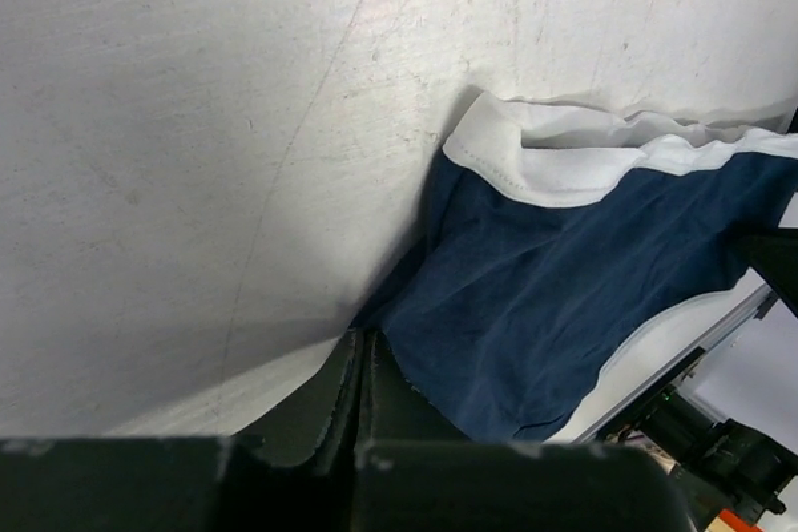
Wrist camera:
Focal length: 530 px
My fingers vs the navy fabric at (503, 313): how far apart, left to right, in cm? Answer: 4.4 right
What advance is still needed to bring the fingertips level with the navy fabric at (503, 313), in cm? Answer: 2.3
